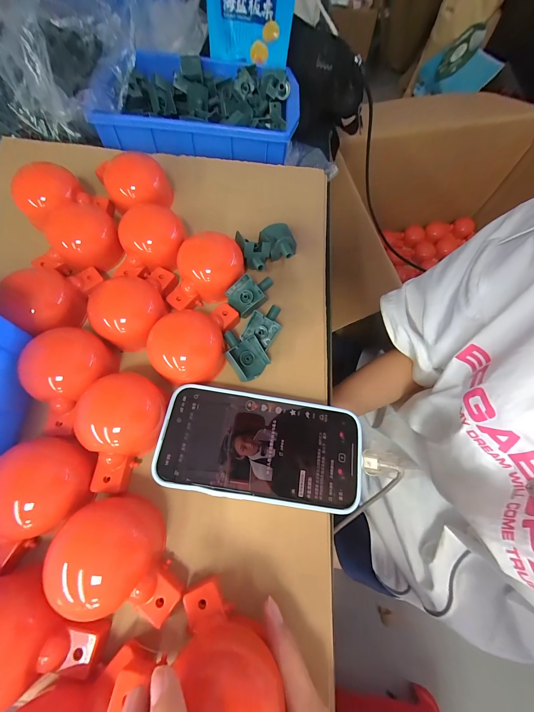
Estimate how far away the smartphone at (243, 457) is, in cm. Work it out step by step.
Edge pixels: (159, 434), (360, 468)
Real size across the view ≈ 15.3 cm
Size in the image = √((360 - 159)² + (468 - 434)²) = 204 px
Focal length ≈ 270 px
Depth = focal length · real size / size in the image = 270 · 15.3 / 204 = 20.2 cm
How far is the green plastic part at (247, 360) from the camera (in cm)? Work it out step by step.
Edge pixels: (229, 331), (258, 377)
Real size across the view ≈ 4.7 cm
Size in the image = √((258 - 229)² + (377 - 331)²) = 54 px
Depth = focal length · real size / size in the image = 270 · 4.7 / 54 = 23.5 cm
